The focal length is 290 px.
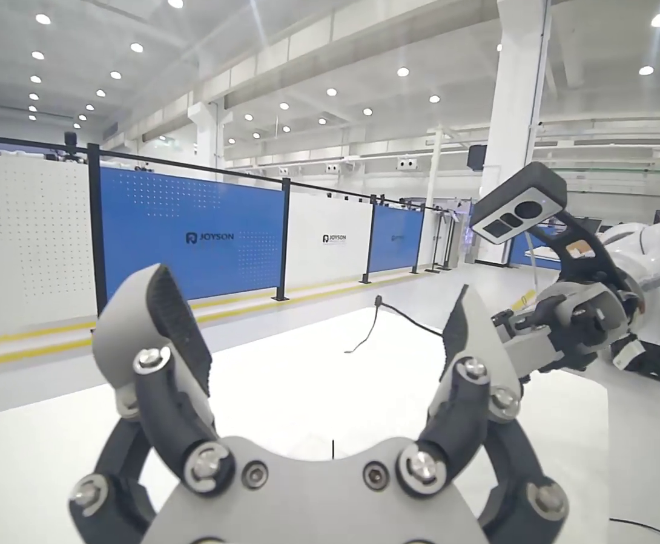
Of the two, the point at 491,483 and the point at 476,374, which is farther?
the point at 491,483

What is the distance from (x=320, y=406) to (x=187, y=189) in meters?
1.974

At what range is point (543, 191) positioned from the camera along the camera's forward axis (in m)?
0.205

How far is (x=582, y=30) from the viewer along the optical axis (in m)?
3.899

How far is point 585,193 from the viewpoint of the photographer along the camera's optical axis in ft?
16.098

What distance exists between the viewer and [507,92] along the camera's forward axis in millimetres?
4274

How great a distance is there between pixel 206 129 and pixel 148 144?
1437 millimetres

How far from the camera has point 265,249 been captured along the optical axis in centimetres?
254.1

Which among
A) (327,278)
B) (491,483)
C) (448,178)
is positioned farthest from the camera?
(448,178)

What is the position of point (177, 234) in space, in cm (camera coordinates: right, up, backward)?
(-108.0, 26.6, -197.6)

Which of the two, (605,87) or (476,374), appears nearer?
(476,374)

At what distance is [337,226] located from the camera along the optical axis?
3167 mm

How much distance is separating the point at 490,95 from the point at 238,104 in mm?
4686

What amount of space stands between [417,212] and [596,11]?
12.288 feet

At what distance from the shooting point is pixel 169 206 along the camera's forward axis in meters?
1.897

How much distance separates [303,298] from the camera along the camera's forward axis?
3110 millimetres

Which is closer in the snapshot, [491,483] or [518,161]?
[491,483]

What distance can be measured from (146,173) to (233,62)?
432.7cm

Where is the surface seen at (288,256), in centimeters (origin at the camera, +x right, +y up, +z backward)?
(-40.1, 14.8, -282.1)

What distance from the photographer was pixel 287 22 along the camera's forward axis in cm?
460.7

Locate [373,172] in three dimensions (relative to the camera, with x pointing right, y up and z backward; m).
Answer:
(0.888, 2.038, -5.991)

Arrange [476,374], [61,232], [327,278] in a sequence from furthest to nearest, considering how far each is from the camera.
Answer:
[327,278], [61,232], [476,374]

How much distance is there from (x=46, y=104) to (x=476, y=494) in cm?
820.3
